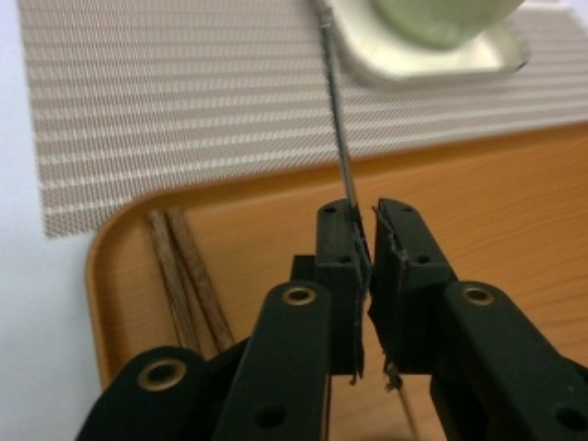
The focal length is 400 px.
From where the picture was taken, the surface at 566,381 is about 2 inches away.
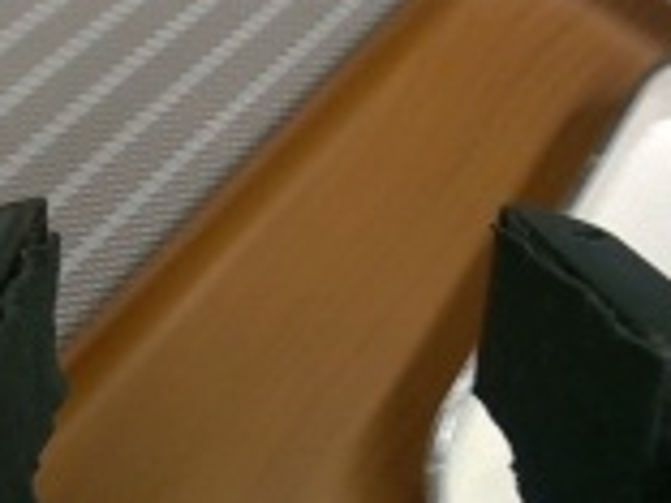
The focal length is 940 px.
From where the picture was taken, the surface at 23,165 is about 8 inches away.
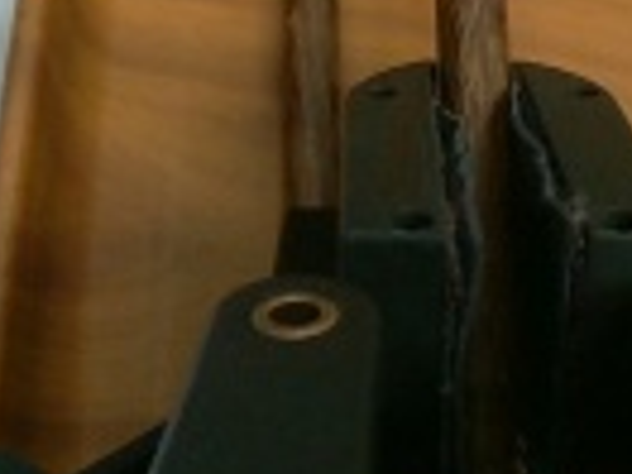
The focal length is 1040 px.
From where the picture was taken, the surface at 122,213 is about 4 inches away.
